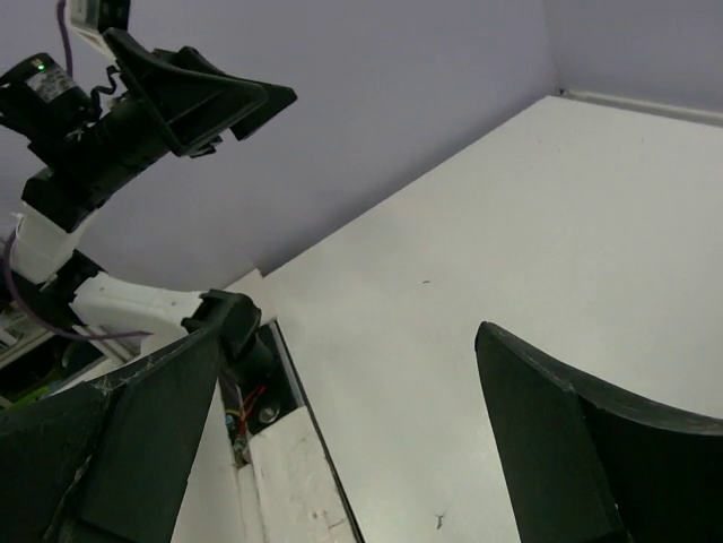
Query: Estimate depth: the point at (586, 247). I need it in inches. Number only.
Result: 22.0
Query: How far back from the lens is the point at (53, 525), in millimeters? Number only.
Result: 72
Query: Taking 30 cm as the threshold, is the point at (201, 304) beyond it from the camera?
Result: yes
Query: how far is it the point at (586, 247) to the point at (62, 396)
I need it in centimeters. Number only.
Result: 58.4
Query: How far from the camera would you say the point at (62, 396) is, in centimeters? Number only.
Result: 9.0
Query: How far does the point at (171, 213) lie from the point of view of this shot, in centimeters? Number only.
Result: 79.1
